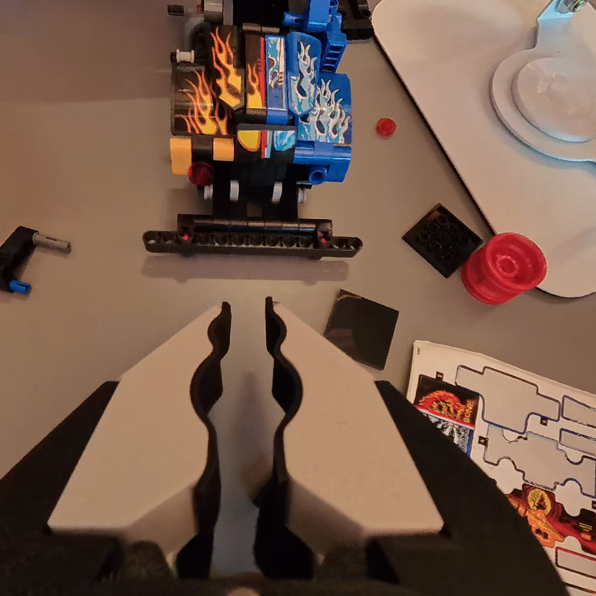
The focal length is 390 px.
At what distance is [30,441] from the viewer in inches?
5.65

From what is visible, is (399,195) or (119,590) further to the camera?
(399,195)

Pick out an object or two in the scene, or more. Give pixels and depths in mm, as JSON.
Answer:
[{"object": "black tile", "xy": [361, 328], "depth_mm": 196}, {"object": "small black-blue assembly", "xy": [10, 260], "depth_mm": 160}, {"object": "vehicle", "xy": [261, 89], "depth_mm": 158}, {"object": "long black beam", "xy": [251, 240], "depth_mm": 186}, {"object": "red wheel", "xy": [504, 268], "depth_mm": 217}, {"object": "black studded plate", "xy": [442, 238], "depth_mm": 230}]

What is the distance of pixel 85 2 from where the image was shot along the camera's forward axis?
9.63 inches

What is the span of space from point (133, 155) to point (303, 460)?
197 millimetres

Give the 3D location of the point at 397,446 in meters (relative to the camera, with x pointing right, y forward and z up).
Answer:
(0.019, 0.078, -0.030)

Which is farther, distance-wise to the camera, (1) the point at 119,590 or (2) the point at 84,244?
(2) the point at 84,244

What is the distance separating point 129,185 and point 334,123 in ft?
0.35

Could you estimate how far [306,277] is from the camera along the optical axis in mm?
204

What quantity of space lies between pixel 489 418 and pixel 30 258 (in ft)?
0.76

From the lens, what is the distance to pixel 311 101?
164mm

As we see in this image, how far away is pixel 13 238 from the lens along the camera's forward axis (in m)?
0.17

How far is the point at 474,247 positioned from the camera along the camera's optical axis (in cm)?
23.0

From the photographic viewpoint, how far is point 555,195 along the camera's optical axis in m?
0.26

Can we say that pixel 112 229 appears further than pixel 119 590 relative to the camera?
Yes

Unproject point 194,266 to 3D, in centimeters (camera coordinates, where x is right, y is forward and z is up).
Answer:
(-5.3, 19.2, 1.5)

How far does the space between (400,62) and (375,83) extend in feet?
0.07

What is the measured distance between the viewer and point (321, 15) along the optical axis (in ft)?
0.55
